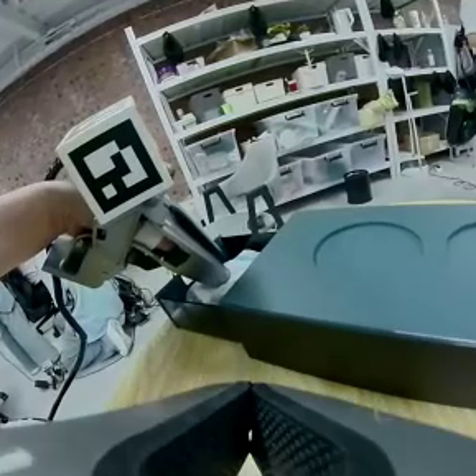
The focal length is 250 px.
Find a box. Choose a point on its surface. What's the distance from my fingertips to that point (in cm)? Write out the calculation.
Where the fingertips would meet: pixel (237, 379), depth: about 10.7 cm
Box: pixel (213, 155), depth: about 192.8 cm
Forward = object depth - fingertip depth = 192.8 - 10.7 = 182.1 cm
Right of the fingertips: about -31.9 cm
Down from the fingertips: about -92.9 cm
Straight-line distance = sqrt(forward^2 + right^2 + down^2) = sqrt(182.1^2 + (-31.9)^2 + (-92.9)^2) = 206.9 cm
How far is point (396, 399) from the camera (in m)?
0.142
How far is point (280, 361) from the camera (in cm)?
18.8
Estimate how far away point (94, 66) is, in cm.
191.7
